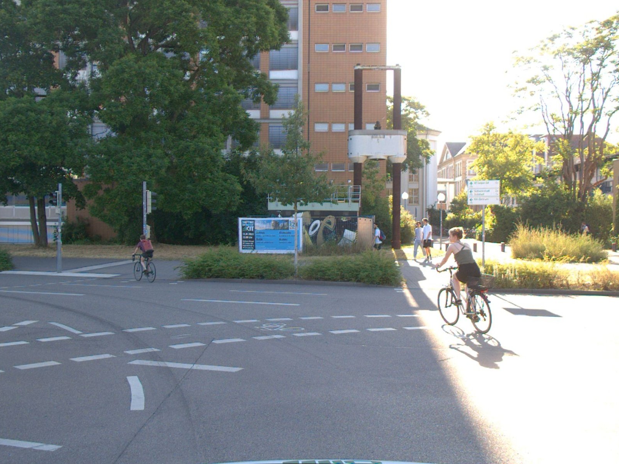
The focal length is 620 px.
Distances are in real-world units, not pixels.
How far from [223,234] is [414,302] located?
2529 cm

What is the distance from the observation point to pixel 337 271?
21.3 metres

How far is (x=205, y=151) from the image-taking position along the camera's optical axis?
33.4 m

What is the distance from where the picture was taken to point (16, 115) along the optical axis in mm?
29623

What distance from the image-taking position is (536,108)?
48.2 m

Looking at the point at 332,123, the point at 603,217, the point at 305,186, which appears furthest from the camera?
the point at 332,123

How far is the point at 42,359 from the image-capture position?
26.2 feet

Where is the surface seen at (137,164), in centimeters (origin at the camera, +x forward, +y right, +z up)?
(3167, -876, 328)

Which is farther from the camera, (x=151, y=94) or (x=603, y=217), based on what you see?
(x=603, y=217)

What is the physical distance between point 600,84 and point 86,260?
37.0 m

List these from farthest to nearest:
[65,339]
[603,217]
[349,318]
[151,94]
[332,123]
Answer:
[332,123]
[603,217]
[151,94]
[349,318]
[65,339]

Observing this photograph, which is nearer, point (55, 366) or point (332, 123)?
point (55, 366)

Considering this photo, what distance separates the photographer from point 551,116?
51.9 m

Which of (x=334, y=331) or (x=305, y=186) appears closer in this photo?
(x=334, y=331)

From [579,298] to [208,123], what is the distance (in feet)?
74.0

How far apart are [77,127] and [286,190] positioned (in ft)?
48.3

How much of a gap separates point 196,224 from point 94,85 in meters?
10.4

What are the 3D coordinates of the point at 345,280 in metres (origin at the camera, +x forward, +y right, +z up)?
(21.44, 1.23, -1.59)

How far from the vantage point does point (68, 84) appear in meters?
35.5

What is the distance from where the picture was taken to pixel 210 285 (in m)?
20.4

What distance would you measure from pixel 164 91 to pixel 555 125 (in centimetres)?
3603

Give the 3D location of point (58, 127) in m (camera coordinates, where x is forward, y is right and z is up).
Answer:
(30.38, -12.32, 4.87)

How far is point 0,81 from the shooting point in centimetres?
3035
